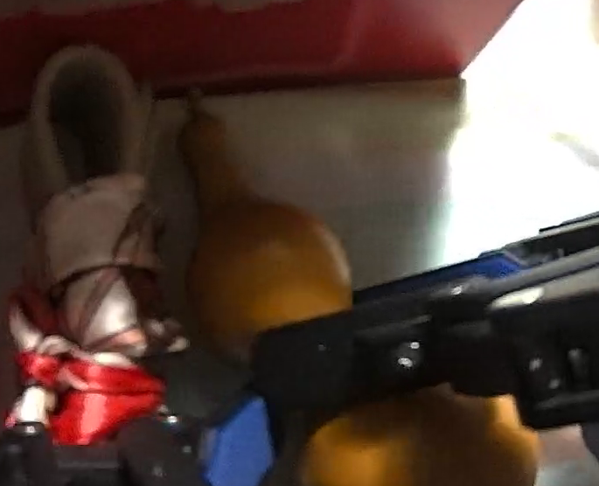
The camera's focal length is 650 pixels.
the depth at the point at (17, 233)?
around 177 mm
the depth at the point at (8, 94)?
around 168 mm
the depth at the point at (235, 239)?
around 152 mm
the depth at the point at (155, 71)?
around 175 mm
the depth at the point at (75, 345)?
around 136 mm
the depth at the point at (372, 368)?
around 109 mm
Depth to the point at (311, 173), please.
around 196 mm
